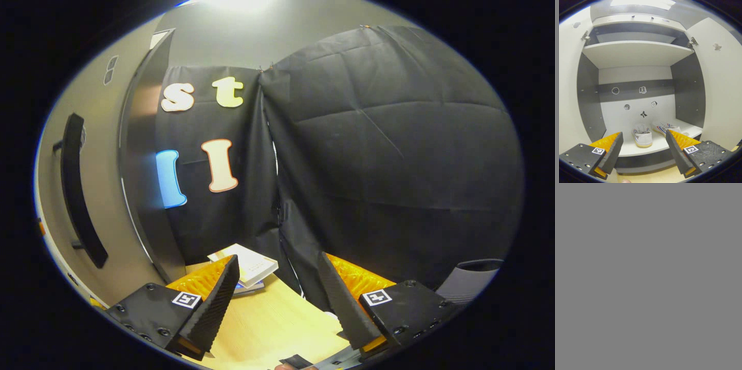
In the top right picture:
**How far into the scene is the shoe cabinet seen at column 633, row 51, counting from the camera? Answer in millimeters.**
approx. 332 millimeters

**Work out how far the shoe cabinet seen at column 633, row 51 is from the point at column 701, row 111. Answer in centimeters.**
approx. 48.1 centimeters

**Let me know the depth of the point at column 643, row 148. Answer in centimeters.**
approx. 26.0 centimeters

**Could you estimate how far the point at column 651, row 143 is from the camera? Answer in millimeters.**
approx. 274 millimeters

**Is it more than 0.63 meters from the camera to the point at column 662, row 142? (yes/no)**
no

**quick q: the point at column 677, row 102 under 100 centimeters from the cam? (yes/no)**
yes

